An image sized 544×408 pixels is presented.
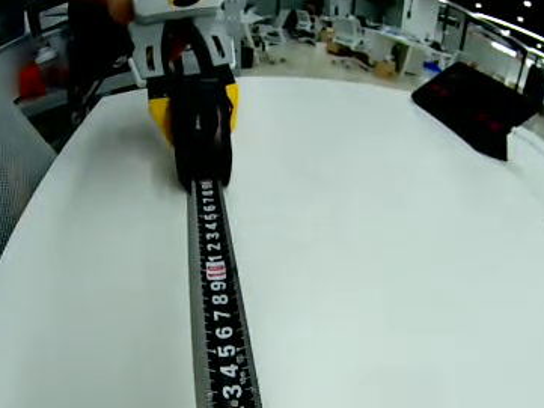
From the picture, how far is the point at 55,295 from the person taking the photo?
6.31 inches

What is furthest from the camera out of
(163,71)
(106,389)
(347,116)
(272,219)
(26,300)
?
(347,116)

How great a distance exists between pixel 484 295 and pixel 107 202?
11.79 inches

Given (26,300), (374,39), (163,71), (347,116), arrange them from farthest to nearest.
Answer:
(374,39) > (347,116) > (163,71) > (26,300)

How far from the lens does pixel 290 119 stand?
38.4 cm

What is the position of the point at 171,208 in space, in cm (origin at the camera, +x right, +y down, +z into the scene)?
(-7.5, 0.2, 23.2)

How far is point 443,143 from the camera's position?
397 mm

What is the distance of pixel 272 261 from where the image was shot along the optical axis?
196mm

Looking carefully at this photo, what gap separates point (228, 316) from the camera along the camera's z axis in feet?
0.486

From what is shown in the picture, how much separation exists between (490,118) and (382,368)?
0.471 metres

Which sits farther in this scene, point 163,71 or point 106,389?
point 163,71

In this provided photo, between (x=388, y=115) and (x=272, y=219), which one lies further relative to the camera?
(x=388, y=115)

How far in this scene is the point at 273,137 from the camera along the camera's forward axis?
33.8cm

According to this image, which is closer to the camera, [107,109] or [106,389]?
[106,389]

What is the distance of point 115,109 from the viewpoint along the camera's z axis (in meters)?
0.438

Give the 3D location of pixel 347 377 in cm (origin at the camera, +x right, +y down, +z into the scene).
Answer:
(3.9, 8.3, 13.7)

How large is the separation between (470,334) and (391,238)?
3.55 inches

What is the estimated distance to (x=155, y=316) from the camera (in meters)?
0.157

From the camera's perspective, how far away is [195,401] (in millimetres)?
121

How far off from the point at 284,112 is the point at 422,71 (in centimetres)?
447.2

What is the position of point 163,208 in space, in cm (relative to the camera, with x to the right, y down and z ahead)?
(-8.1, 0.1, 23.2)

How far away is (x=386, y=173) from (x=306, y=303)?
7.12 inches

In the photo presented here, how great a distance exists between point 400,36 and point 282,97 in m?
4.373
